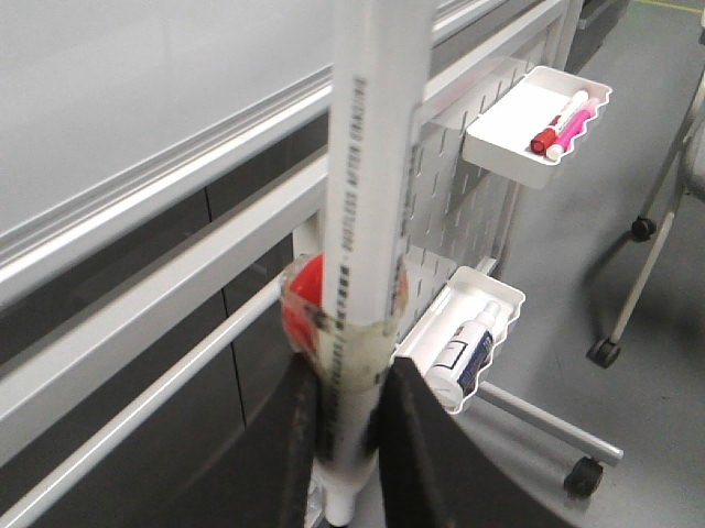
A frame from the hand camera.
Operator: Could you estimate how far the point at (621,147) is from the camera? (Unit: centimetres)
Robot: 185.2 centimetres
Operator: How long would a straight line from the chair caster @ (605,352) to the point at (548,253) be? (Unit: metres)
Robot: 0.338 metres
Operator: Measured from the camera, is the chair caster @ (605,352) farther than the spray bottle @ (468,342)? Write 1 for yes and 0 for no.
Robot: 1
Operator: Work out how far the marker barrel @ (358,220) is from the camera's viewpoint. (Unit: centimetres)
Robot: 9.3 centimetres
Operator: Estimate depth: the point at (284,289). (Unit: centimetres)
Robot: 11.6 centimetres
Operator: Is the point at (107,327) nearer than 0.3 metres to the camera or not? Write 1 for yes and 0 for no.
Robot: 1
